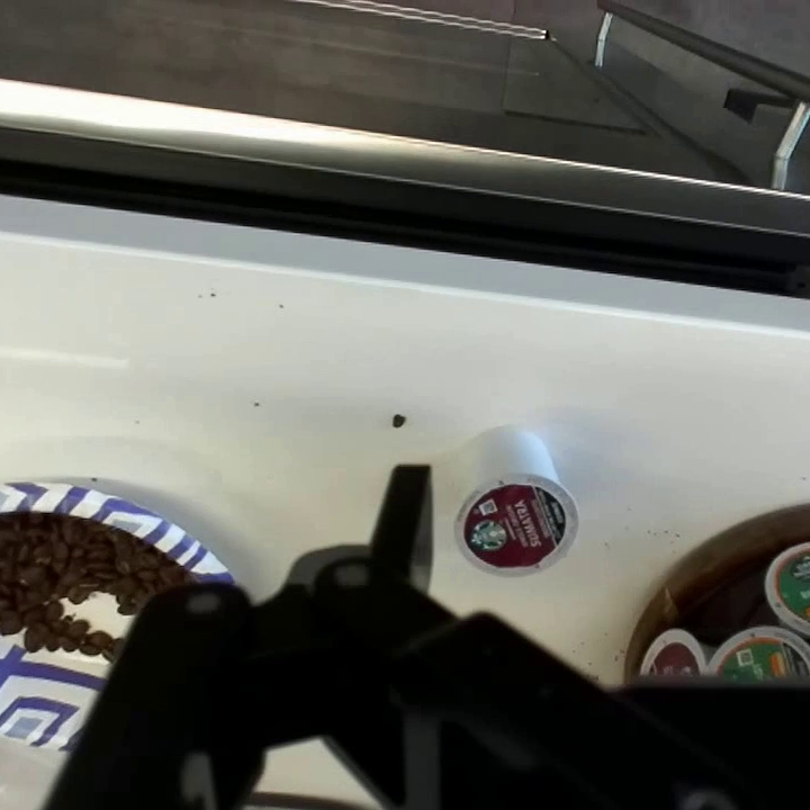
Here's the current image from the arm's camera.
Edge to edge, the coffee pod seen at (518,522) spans 0.045 metres.
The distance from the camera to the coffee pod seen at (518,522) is 0.320 metres.
